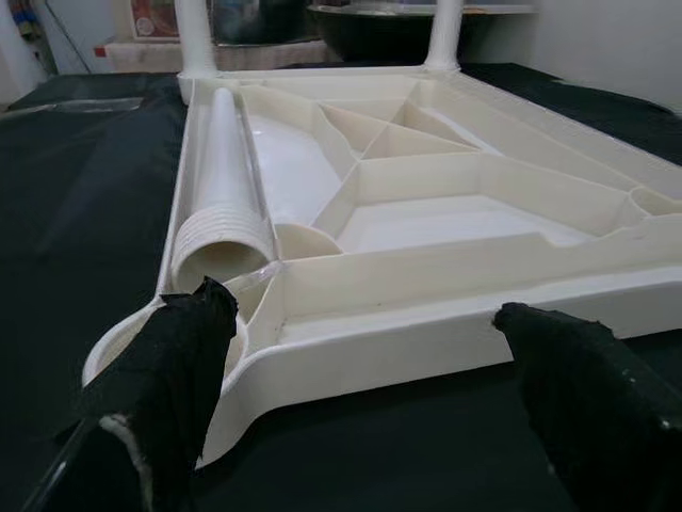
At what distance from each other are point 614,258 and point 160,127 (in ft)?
1.512

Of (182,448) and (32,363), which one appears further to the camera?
(32,363)

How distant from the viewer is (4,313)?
0.227 metres

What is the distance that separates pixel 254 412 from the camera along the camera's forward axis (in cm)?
15.7

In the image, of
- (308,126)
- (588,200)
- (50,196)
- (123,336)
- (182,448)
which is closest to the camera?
(182,448)

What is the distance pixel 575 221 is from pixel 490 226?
5.2 centimetres

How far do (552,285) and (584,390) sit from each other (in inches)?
6.00

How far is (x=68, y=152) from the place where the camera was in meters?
0.422

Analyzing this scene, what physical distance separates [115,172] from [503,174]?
0.326 m

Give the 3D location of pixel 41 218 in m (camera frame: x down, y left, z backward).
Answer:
(-0.027, 0.222, -0.312)

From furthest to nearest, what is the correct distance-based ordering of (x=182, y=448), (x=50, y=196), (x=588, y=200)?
(x=50, y=196) → (x=588, y=200) → (x=182, y=448)

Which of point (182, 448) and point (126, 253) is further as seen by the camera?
point (126, 253)

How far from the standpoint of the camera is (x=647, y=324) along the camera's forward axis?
20.1 cm

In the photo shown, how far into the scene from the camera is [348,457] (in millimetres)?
163

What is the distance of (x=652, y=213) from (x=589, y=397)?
0.739 feet

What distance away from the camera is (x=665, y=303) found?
0.194 m

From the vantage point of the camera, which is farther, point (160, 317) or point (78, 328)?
point (78, 328)

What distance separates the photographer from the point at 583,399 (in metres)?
0.074

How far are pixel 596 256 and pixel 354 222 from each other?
0.459 feet

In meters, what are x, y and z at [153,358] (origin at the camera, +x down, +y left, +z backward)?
(0.016, 0.030, -0.067)

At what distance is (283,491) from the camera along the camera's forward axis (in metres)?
0.152

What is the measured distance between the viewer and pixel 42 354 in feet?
0.667

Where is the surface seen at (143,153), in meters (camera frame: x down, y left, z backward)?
(-0.100, 0.199, -0.423)
